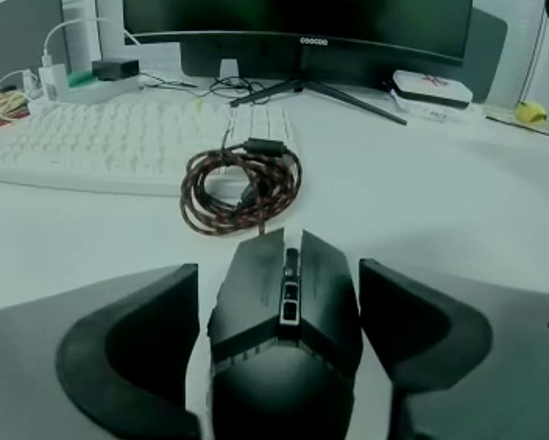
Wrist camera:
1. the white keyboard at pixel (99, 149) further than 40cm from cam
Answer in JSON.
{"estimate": false}
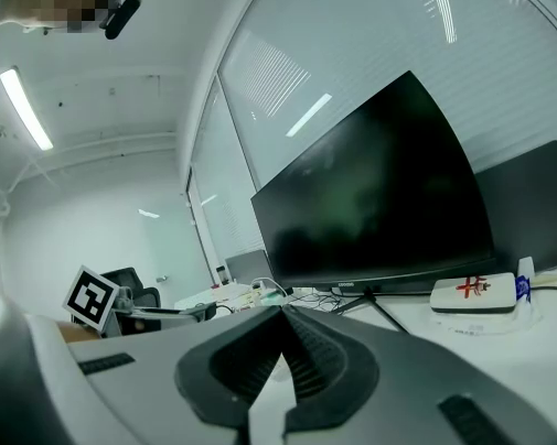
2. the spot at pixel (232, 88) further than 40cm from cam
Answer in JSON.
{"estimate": true}
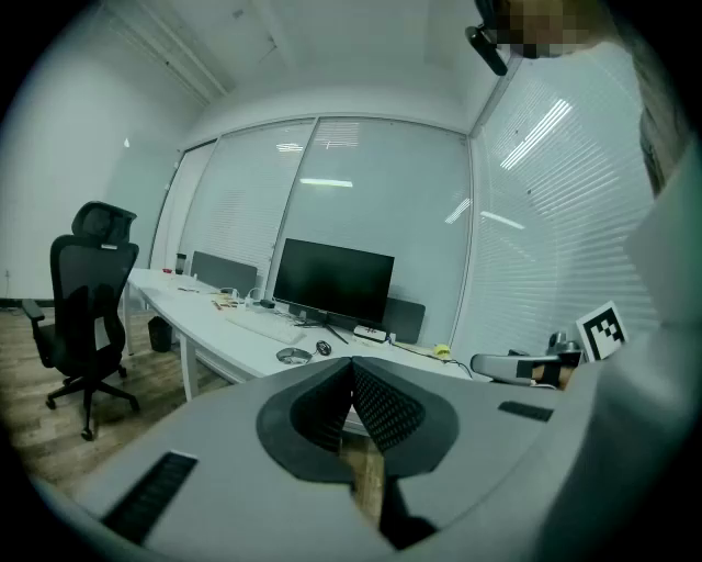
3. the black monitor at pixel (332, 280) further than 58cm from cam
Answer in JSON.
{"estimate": true}
